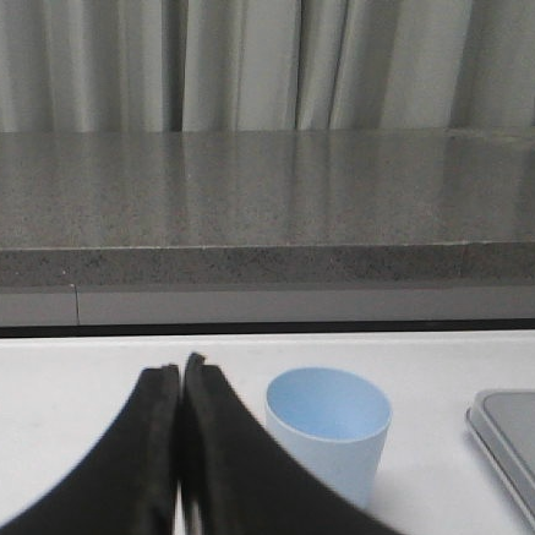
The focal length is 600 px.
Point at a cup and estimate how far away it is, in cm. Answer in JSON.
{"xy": [328, 422], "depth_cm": 40.8}
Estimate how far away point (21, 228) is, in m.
0.622
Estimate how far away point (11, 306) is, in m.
0.596
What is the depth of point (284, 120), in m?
1.134
